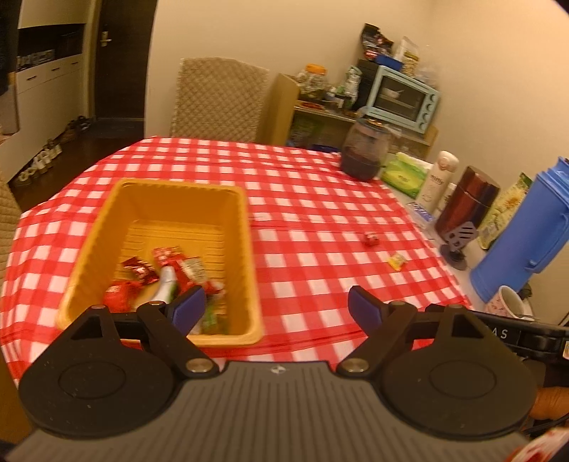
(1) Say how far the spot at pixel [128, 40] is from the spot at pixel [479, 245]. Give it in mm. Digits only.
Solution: 3457
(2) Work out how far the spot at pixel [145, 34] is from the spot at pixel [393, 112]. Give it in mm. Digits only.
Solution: 2690
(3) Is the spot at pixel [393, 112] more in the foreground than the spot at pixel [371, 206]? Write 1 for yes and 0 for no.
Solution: 0
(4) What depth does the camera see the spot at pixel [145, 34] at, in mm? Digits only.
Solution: 2087
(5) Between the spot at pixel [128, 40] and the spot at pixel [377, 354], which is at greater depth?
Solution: spot at pixel [128, 40]
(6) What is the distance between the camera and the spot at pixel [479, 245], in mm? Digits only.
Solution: 628
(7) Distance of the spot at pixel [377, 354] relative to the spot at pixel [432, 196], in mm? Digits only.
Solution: 713
